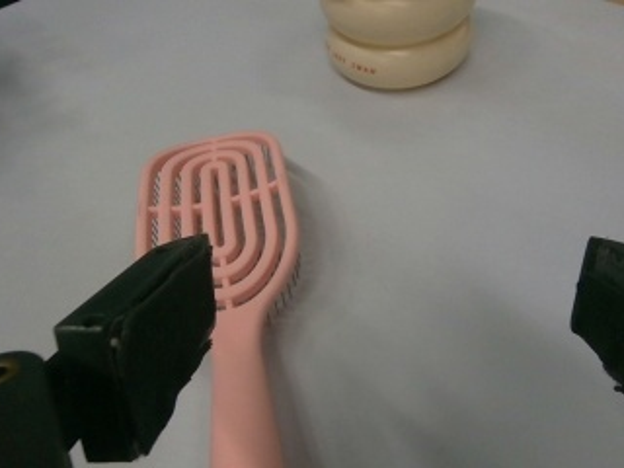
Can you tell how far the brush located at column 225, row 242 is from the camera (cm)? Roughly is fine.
approx. 20 cm
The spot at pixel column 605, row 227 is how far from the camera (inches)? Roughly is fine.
approx. 8 in
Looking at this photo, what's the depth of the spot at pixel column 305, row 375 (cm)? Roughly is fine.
approx. 19 cm
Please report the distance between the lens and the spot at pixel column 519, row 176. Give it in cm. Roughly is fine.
approx. 23 cm
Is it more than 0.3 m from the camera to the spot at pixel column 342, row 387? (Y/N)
N
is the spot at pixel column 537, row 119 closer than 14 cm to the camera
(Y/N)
N
